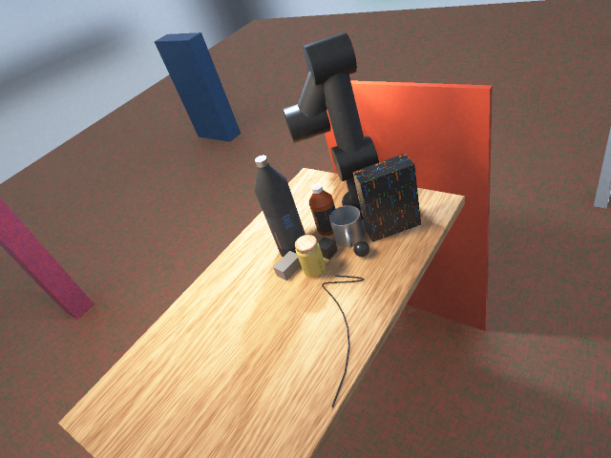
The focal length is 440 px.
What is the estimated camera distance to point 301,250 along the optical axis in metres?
1.11

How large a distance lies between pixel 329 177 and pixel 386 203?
1.278 feet

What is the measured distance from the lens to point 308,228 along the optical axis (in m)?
1.33

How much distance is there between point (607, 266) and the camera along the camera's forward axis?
199.6 cm

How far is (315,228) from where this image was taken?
1.32 meters

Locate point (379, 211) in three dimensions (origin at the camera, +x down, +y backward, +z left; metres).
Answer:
(-0.046, -1.154, -0.193)

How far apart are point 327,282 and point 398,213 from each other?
0.865ft

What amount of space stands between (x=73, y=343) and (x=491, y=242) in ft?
7.70

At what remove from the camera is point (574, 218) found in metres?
2.25

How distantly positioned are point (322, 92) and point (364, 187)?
267 mm

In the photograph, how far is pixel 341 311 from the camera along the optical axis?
1063 mm

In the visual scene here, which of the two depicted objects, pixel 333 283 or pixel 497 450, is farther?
pixel 497 450

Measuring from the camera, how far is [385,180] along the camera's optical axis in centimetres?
109.9

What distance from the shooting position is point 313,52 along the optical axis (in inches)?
41.45

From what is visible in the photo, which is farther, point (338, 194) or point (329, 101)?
point (338, 194)

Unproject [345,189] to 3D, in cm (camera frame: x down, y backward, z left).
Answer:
(-12.8, -142.7, -12.8)

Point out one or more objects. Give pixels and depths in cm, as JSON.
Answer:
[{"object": "block", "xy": [287, 265], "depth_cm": 117.9}, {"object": "box", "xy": [389, 197], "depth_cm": 113.2}, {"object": "mug", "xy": [348, 231], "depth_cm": 118.6}, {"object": "jar", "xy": [310, 256], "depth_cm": 111.7}]

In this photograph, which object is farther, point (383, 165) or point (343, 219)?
point (343, 219)
